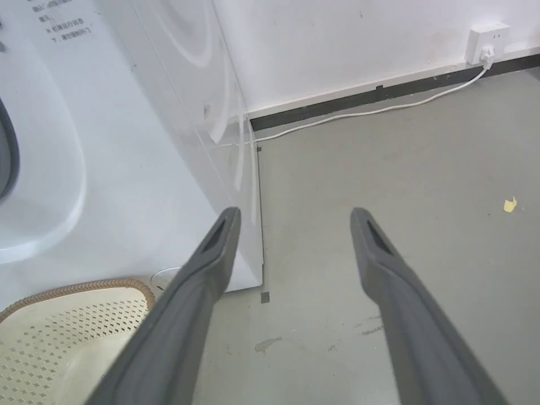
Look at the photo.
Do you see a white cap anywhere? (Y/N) N
So how far away from us is the basket in this picture? Reply in plain English. 45.8 centimetres, roughly.
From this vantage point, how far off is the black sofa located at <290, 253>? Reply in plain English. There isn't a black sofa in this view.
At what distance from the camera does the socket appear? Reply in plain English. It's about 67.0 centimetres away.
How far does the washing machine located at <98, 141> lie from the point of view of this shot? Reply in plain English. Depth: 25.7 centimetres.
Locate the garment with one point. I can't find the garment in this picture.
Locate the yellow scrap and estimate the distance from the camera (centimetres). <510, 204>, 50.6 centimetres
Along the optical axis, what's the offset from the spot at pixel <85, 241> to the spot at pixel <252, 164>? Reply in plain English. By about 31.3 centimetres.
